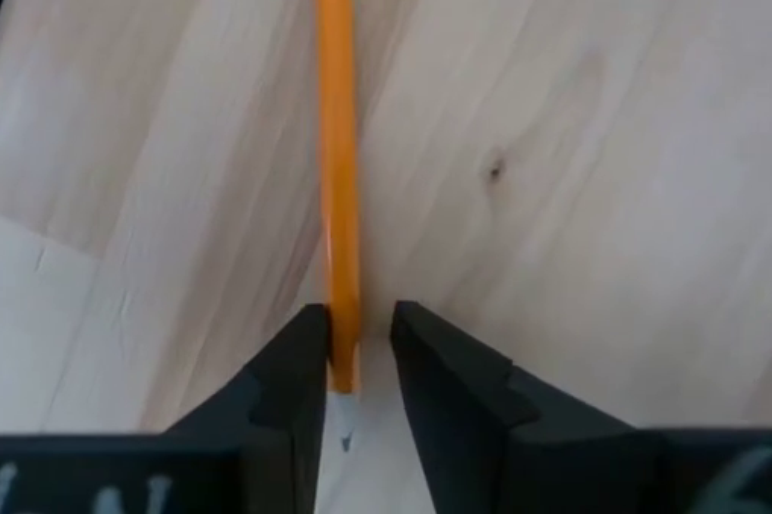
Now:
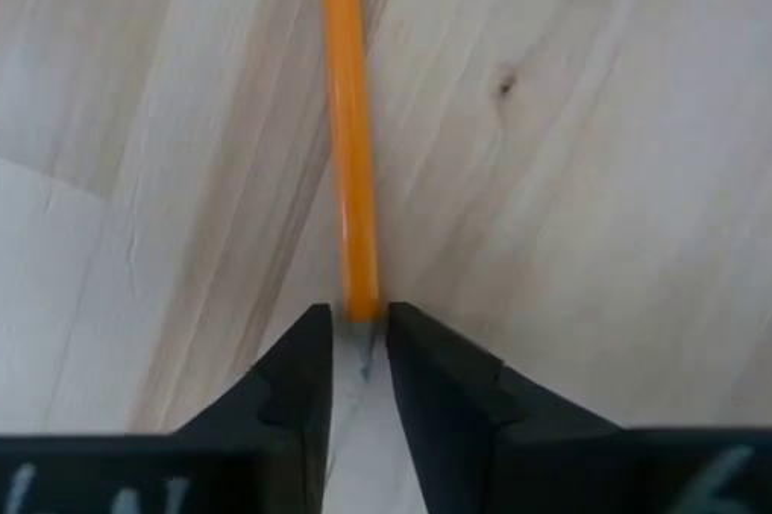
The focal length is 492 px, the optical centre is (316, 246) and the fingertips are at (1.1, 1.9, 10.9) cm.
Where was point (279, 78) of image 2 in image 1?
[276, 151]
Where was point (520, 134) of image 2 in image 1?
[513, 212]
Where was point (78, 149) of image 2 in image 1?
[71, 210]
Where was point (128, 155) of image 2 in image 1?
[122, 217]
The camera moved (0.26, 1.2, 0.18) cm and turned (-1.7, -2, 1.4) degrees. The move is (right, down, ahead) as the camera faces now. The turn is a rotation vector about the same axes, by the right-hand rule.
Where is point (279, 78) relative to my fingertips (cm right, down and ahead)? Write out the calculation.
Same point in image 1: (276, 151)
Lens distortion: small
Without the rotation = (276, 151) rotated by (1.7, 2, -1.4) degrees = (291, 137)
Parallax in y = 137 - 78 = 59 px
Pixels from centre = 137 - 246 = -109 px
Depth = (focal length · move down - pixels from centre · move ahead) / parallax = (492 · 1.2 - (-109) · 0.18) / 59 = (590.4 - (-19.62)) / 59 = 610.02 / 59 = 10.3 cm
Right of the camera = (x - centre x) · depth / focal length = (279 - 316) · 10.3 / 492 = -0.8 cm
Down from the camera = (y - centre y) · depth / focal length = (78 - 246) · 10.3 / 492 = -3.5 cm
Offset = (right, down, depth) - fingertips = (-0.8, -3.5, 10.3) - (1.1, 1.9, 10.9) = (-1.9, -5.4, -0.6) cm
If I closed now, would that point be between the fingertips? no
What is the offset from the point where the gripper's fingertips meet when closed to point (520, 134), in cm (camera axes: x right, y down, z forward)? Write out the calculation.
Same point in image 1: (513, 212)
Lens distortion: small
Without the rotation = (513, 212) rotated by (1.7, 2, -1.4) degrees = (533, 192)
Parallax in y = 192 - 134 = 58 px
Pixels from centre = 192 - 246 = -54 px
Depth = (focal length · move down - pixels from centre · move ahead) / parallax = (492 · 1.2 - (-54) · 0.18) / 58 = (590.4 - (-9.72)) / 58 = 600.12 / 58 = 10.3 cm
Right of the camera = (x - centre x) · depth / focal length = (520 - 316) · 10.3 / 492 = 4.3 cm
Down from the camera = (y - centre y) · depth / focal length = (134 - 246) · 10.3 / 492 = -2.3 cm
Offset = (right, down, depth) - fingertips = (4.3, -2.3, 10.3) - (1.1, 1.9, 10.9) = (3.2, -4.2, -0.6) cm
If I closed now, would that point be between the fingertips? no
